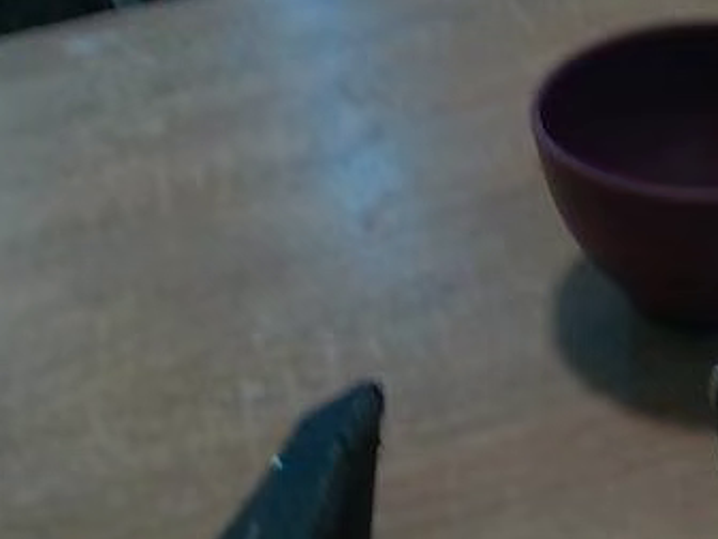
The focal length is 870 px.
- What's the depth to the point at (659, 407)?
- Somewhere near 21.2 cm.
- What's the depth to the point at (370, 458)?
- Somewhere near 9.2 cm.
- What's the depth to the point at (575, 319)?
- Somewhere near 24.4 cm.
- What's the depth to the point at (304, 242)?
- Somewhere near 30.2 cm.
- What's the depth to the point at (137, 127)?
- Somewhere near 39.8 cm.
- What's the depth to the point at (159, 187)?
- Somewhere near 35.3 cm.
